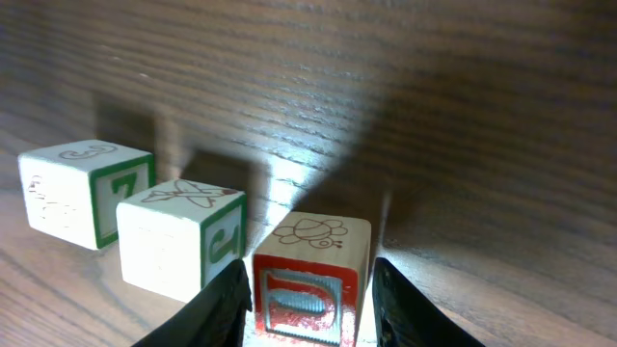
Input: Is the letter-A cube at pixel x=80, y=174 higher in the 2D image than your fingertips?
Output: Yes.
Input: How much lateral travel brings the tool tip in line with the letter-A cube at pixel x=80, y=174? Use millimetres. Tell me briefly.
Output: It comes to 73 mm to the left.
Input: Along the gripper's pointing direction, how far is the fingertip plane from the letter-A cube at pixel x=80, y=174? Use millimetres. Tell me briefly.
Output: 19 mm ahead.
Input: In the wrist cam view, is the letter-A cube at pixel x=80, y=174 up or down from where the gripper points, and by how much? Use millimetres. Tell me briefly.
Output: Around 29 mm up, I think.
